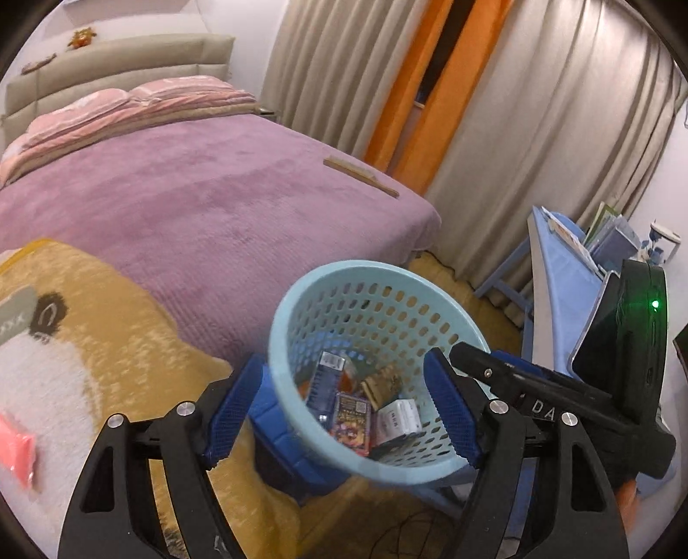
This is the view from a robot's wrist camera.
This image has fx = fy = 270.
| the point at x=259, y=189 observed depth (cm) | 73.9 |
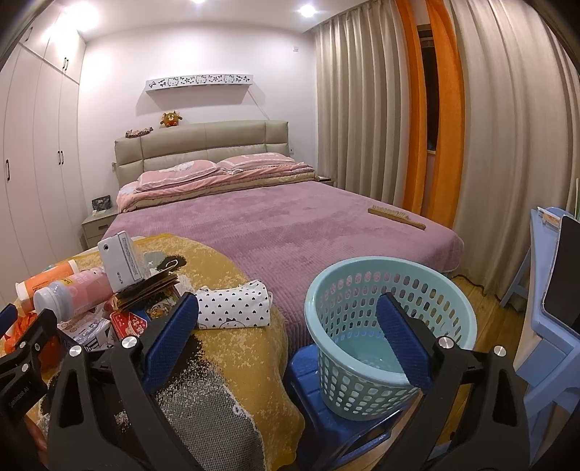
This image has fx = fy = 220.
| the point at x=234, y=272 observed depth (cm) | 31.9 |
